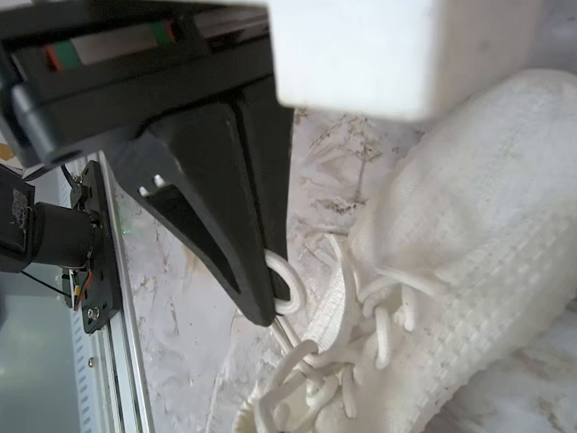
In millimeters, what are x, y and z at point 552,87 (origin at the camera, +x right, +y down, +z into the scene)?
(99, -44, 144)

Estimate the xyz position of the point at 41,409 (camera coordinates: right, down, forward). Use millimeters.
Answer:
(-331, 241, 439)

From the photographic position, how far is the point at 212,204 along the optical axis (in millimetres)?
102

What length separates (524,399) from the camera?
0.497 ft

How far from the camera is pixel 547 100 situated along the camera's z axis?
144 millimetres

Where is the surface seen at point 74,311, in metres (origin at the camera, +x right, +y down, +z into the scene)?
(-0.269, 0.112, 0.426)

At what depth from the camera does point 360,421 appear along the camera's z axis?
0.133 metres

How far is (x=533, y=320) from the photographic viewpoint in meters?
0.140

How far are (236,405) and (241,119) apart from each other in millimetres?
209

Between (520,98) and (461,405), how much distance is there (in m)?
0.127

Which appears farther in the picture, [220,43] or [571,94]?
[571,94]

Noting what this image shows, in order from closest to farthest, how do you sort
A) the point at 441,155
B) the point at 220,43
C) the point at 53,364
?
the point at 220,43
the point at 441,155
the point at 53,364

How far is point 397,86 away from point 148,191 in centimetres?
10.5

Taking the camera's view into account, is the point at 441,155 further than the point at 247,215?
Yes

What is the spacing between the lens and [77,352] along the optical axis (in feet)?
1.321

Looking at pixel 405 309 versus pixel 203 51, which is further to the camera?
pixel 405 309

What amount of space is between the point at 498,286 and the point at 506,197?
0.109 feet

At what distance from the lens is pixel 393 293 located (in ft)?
0.483

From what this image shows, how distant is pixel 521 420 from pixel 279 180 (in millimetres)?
142

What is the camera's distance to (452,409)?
0.166 m

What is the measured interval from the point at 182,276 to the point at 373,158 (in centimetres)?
19.1

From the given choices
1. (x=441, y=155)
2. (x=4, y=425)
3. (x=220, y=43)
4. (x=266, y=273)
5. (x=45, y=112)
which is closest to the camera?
(x=45, y=112)

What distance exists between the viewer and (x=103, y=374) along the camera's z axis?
35.5 cm
